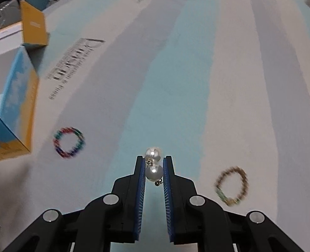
Can you tell if the point at (129,92) is more than 90 centimeters away from the camera?
Answer:
No
I'd like the distance from the camera to the pearl earring at (153,171). Roughly is fine. Reply in plain English.
Answer:
The pearl earring at (153,171) appears at a camera distance of 12 centimeters.
Need depth of the point at (260,70) from the camera. Roughly is fine. Reply in plain English.
Answer:
The depth of the point at (260,70) is 46 centimeters.
Roughly how far is the point at (260,70) from the point at (137,179) in the actual scene? Roughly is fine. Reply in plain English.
Answer:
The segment joining the point at (260,70) and the point at (137,179) has a length of 50 centimeters.
How far does the point at (137,179) lie from the point of view of this shot? Roughly is fine. Reply in plain English.
Answer:
In camera coordinates, the point at (137,179) has a depth of 9 centimeters.
Which is at a greater distance from the camera, the point at (99,140) or the point at (242,225)? Reply in plain English.
Answer:
Measured from the camera, the farther of the point at (99,140) and the point at (242,225) is the point at (99,140).
